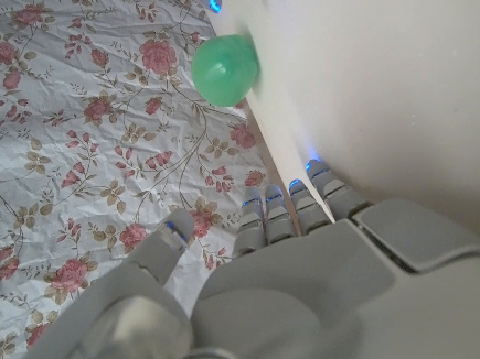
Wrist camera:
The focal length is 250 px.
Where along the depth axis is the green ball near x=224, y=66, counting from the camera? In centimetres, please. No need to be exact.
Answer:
approx. 25 centimetres
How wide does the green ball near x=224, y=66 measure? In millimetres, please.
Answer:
approx. 69 millimetres
